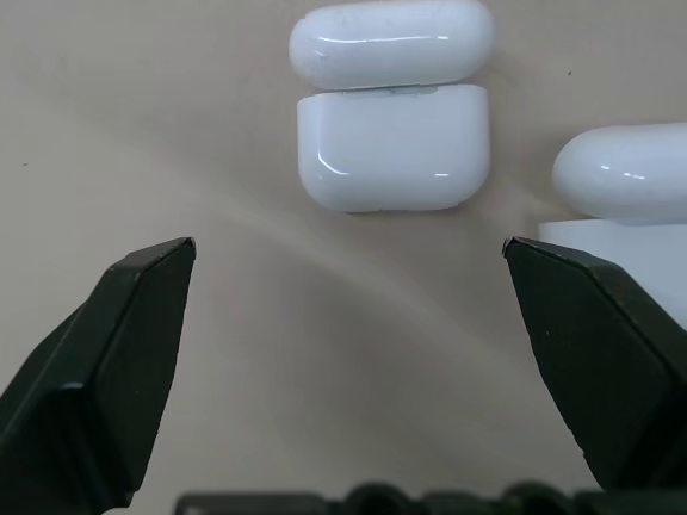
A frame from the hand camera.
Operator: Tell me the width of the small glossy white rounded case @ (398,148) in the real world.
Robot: roughly 29 millimetres
